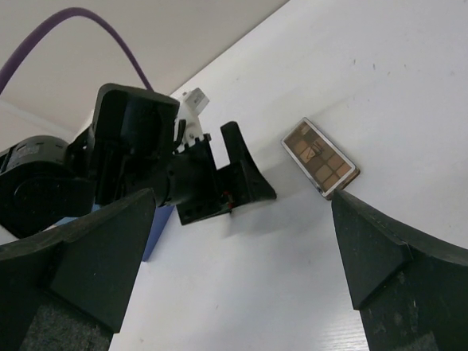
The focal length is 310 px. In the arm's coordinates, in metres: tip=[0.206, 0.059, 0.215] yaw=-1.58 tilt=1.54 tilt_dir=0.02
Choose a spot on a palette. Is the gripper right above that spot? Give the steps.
Palette: at (327, 167)
Where the gripper would land: (406, 287)
Offset right in the picture ≈ -0.051 m
Offset up in the picture ≈ 0.149 m
Picture right, in the arm's axes = (cos(yaw), sin(yaw)) = (cos(-1.58), sin(-1.58)) = (-0.009, -1.000)
Picture up, in the arm's axes = (-sin(yaw), cos(yaw)) = (1.000, -0.009)
Move = offset right × picture right + offset up × picture up = -0.051 × (-0.009, -1.000) + 0.149 × (1.000, -0.009) = (0.149, 0.050) m
New position = tip + move = (0.206, 0.059) + (0.149, 0.050) = (0.355, 0.109) m
Length of the move = √(0.149² + 0.050²) = 0.157 m
Lined up (within 0.02 m)? 0.157 ≥ 0.02, so no
